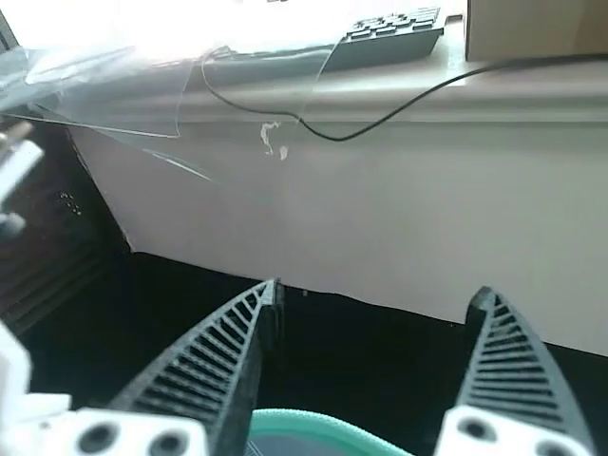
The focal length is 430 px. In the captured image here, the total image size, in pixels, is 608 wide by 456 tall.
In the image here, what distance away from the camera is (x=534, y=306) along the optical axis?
39.9 centimetres

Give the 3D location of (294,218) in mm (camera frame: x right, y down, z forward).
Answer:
(-7, -4, 488)

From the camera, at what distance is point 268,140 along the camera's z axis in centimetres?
41.7

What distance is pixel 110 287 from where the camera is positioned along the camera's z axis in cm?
69.4

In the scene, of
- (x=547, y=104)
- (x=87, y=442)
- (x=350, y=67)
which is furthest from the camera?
(x=350, y=67)

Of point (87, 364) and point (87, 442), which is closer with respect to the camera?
point (87, 442)

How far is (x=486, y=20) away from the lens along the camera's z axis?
0.278 m

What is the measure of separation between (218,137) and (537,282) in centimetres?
33.5

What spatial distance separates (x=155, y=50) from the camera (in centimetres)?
47.1

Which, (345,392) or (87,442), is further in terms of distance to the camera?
(345,392)

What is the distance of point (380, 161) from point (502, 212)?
108 mm

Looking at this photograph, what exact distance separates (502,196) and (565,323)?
0.145 meters

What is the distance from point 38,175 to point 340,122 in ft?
1.478

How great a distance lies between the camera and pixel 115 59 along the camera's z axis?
18.50 inches

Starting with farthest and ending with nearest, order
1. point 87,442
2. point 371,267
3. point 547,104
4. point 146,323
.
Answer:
point 146,323, point 371,267, point 547,104, point 87,442

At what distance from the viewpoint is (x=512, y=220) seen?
35.7cm

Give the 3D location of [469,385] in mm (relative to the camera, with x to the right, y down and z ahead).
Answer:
(34, 32, 86)

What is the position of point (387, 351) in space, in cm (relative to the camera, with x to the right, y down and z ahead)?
(9.5, 14.2, 47.4)

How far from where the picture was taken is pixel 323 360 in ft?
1.591

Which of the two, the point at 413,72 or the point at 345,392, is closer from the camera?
the point at 413,72

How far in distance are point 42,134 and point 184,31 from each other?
238 millimetres

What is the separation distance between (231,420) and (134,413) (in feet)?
0.060

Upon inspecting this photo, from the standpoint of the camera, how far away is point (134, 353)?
22.63 inches
